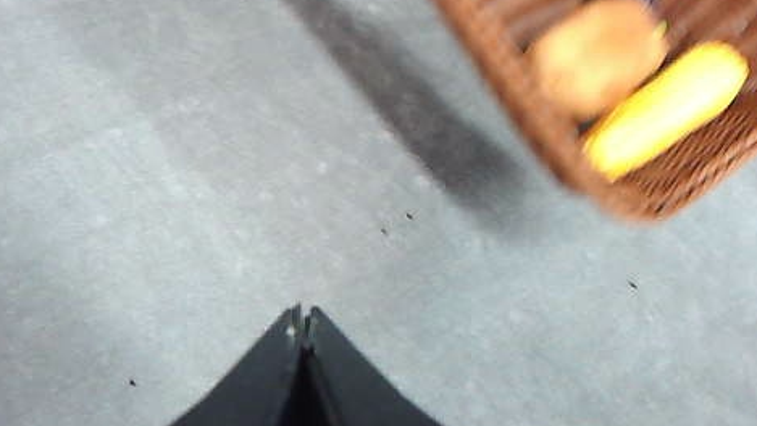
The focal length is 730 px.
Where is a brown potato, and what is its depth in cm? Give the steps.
Position in the image: (598, 55)
Opposite edges: (567, 15), (629, 94)
Span in the image = sqrt((629 - 567)^2 + (94 - 15)^2) = 100 px
Physical span: about 6.1 cm
Depth = focal length * physical span / span in the image = 730 * 6.1 / 100 = 44.5 cm
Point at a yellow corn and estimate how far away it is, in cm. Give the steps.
Position in the image: (664, 107)
Opposite edges: (646, 84), (685, 136)
Span in the image = sqrt((685 - 646)^2 + (136 - 84)^2) = 65 px
Physical span: about 3.7 cm
Depth = focal length * physical span / span in the image = 730 * 3.7 / 65 = 41.6 cm
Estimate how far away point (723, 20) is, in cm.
47.1
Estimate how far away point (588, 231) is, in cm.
53.8
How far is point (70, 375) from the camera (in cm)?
39.6
